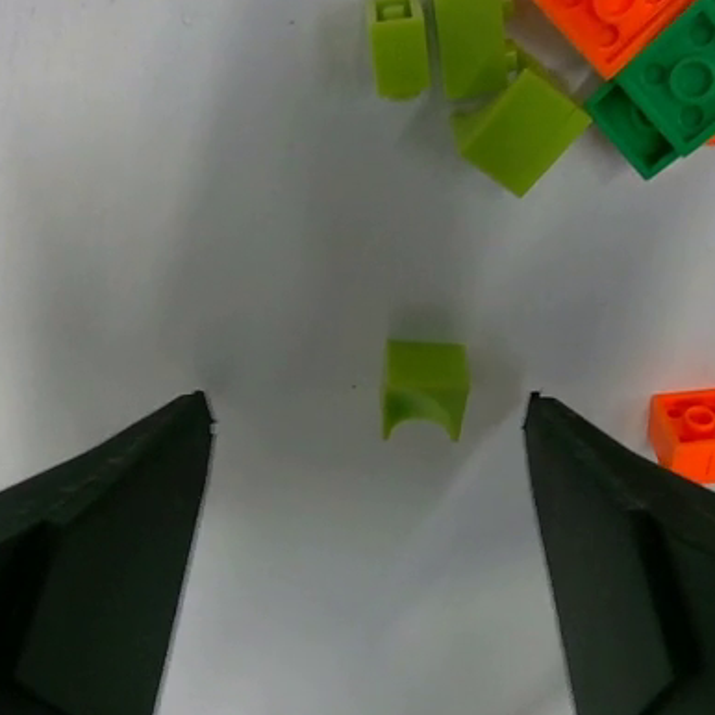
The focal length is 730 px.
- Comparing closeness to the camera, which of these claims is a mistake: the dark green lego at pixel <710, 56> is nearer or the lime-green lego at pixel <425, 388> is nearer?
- the lime-green lego is nearer
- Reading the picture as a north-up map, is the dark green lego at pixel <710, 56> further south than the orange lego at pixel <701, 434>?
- no
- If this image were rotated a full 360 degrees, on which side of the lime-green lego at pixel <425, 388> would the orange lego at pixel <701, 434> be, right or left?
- right
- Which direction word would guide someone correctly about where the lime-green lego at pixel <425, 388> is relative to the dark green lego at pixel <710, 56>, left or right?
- left
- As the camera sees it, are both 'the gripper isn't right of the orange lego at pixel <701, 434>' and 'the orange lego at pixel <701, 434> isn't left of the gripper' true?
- yes
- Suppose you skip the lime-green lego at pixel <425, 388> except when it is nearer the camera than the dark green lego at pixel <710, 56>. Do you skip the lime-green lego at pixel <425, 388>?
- yes
